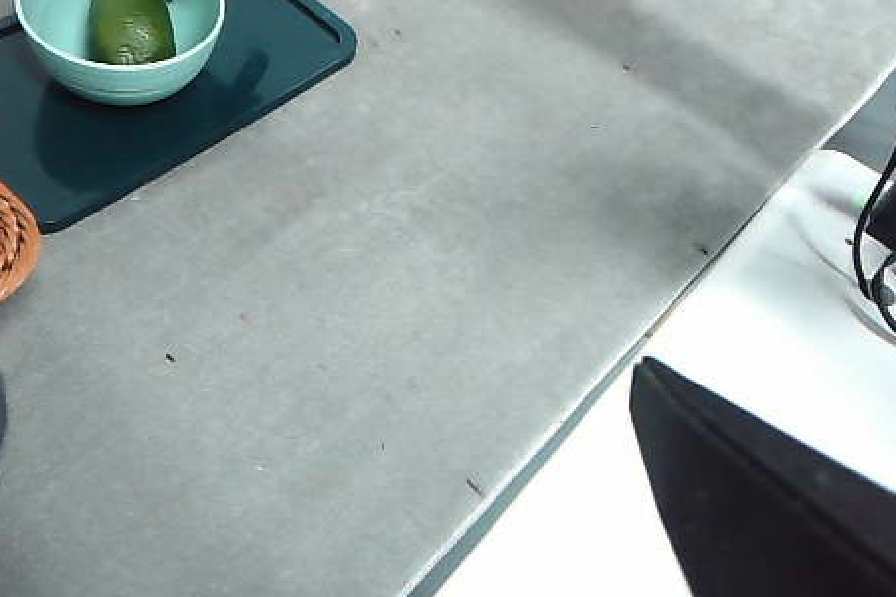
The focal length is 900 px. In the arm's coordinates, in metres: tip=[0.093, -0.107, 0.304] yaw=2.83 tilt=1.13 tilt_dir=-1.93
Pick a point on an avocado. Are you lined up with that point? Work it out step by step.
Avocado: at (133, 22)
Going straight down, the gripper lands: below the image
Error right in the image ≈ -0.091 m
Error up in the image ≈ 0.372 m
Image right, in the arm's axes = (cos(yaw), sin(yaw)) = (cos(2.83), sin(2.83)) = (-0.952, 0.307)
Image up, in the arm's axes = (-sin(yaw), cos(yaw)) = (-0.307, -0.952)
Move = error right × image right + error up × image up = -0.091 × (-0.952, 0.307) + 0.372 × (-0.307, -0.952) = (-0.028, -0.382) m
New position = tip + move = (0.093, -0.107) + (-0.028, -0.382) = (0.065, -0.489) m
Length of the move = √((-0.028)² + (-0.382)²) = 0.383 m
Lined up (within 0.02 m)? 0.383 ≥ 0.02, so no
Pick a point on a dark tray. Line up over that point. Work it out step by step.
Dark tray: at (107, 141)
Going straight down, the gripper lands: below the image
Error right in the image ≈ -0.101 m
Error up in the image ≈ 0.321 m
Image right, in the arm's axes = (cos(yaw), sin(yaw)) = (cos(2.83), sin(2.83)) = (-0.952, 0.307)
Image up, in the arm's axes = (-sin(yaw), cos(yaw)) = (-0.307, -0.952)
Move = error right × image right + error up × image up = -0.101 × (-0.952, 0.307) + 0.321 × (-0.307, -0.952) = (-0.002, -0.337) m
New position = tip + move = (0.093, -0.107) + (-0.002, -0.337) = (0.091, -0.444) m
Length of the move = √((-0.002)² + (-0.337)²) = 0.337 m
Already lined up (within 0.02 m)? 0.337 ≥ 0.02, so no
